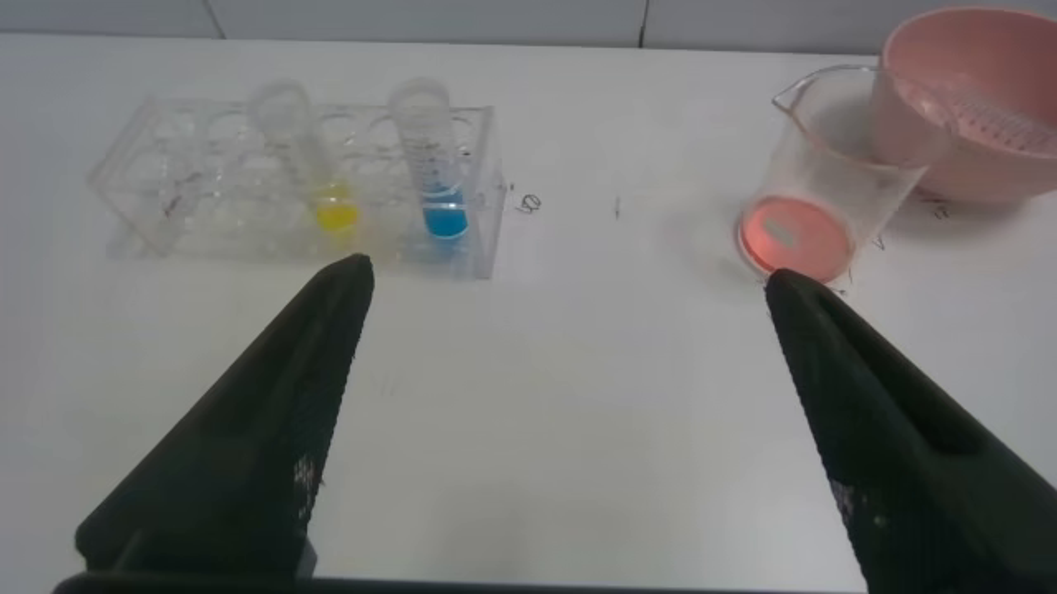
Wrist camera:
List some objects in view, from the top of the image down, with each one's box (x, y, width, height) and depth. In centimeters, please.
- pink plastic basket: [877, 8, 180, 195], 37.9 cm
- clear plastic beaker: [737, 66, 219, 216], 26.4 cm
- clear plastic test tube: [388, 78, 79, 161], 26.9 cm
- clear plastic test tube: [248, 81, 110, 153], 27.6 cm
- clear test tube rack: [89, 99, 418, 180], 41.6 cm

